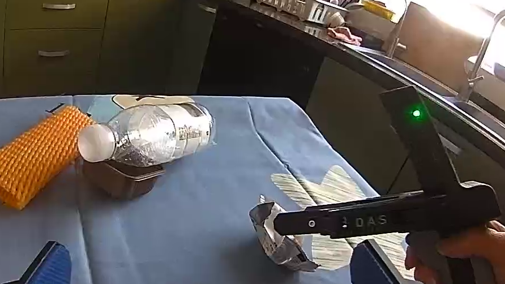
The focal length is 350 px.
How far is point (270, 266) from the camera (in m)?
0.306
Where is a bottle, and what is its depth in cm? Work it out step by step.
Location: (145, 134)
Endpoints: (145, 104), (147, 165)
Size in the image = √((147 − 145)² + (165 − 104)²) = 61 px
Physical size ≈ 6.0 cm
Distance from the camera = focal length × physical size / size in the image = 350 × 6.0 / 61 = 34.4 cm
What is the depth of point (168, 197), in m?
0.355
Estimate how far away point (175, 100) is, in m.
0.506
